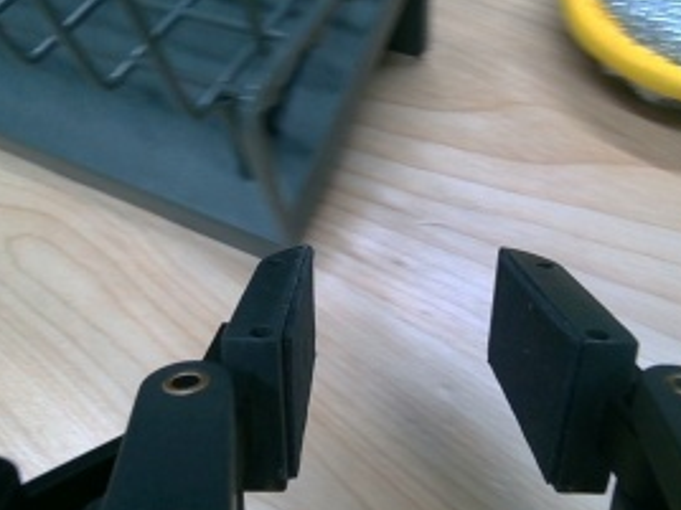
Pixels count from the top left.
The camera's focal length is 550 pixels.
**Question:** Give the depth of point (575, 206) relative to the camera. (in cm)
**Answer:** 15.5 centimetres

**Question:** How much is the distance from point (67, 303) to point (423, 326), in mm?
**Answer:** 102 millimetres

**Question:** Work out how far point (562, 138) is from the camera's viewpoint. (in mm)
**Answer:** 167 millimetres

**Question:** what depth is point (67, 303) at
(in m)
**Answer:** 0.161 metres

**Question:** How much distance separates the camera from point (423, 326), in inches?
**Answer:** 5.6 inches

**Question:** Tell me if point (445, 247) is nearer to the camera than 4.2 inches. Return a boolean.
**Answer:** false

